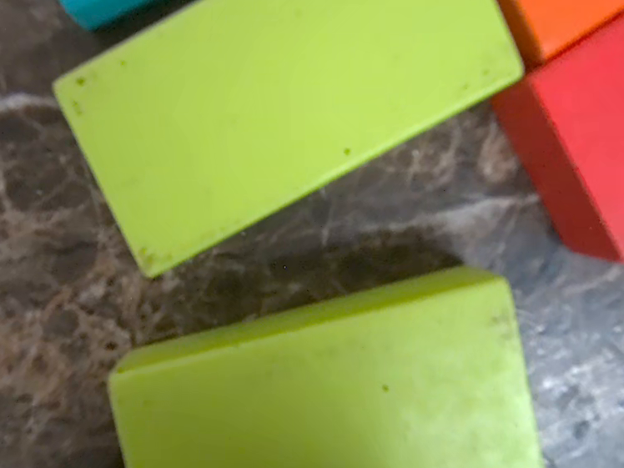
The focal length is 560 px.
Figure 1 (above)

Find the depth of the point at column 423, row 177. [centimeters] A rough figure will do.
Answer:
Roughly 10 centimetres from the viewpoint.
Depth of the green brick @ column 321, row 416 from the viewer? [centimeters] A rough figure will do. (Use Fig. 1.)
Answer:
Looks like 8 centimetres.
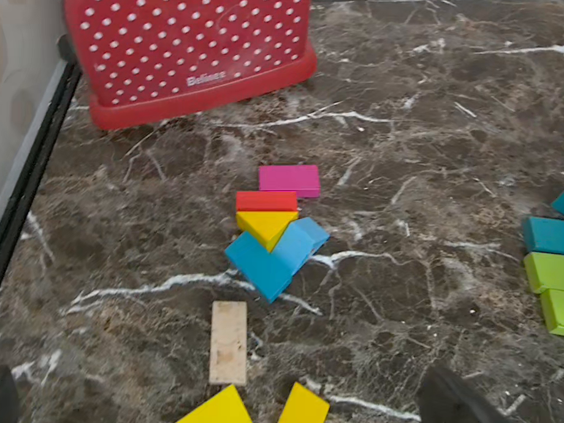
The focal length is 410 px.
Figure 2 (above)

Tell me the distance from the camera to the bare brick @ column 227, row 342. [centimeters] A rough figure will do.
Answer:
That's 35 centimetres.
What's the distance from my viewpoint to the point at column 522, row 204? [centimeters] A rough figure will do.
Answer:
About 44 centimetres.
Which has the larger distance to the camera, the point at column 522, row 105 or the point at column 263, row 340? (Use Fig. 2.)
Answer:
Probably the point at column 522, row 105.
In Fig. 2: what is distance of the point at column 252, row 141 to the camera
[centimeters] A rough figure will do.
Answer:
Close to 46 centimetres.
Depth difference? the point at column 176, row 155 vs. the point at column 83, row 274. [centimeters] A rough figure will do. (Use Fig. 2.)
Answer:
I'd say 7 centimetres.
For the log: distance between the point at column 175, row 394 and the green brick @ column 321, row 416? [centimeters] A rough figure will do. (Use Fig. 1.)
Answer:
2 centimetres or so.
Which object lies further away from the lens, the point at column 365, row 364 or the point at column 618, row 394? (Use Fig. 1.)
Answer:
I think the point at column 618, row 394.
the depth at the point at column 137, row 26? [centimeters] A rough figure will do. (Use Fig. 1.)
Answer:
Looks like 9 centimetres.
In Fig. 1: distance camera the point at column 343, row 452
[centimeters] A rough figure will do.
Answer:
It's roughly 8 centimetres from the lens.
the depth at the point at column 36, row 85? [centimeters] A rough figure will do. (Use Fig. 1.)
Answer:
I'd say 9 centimetres.
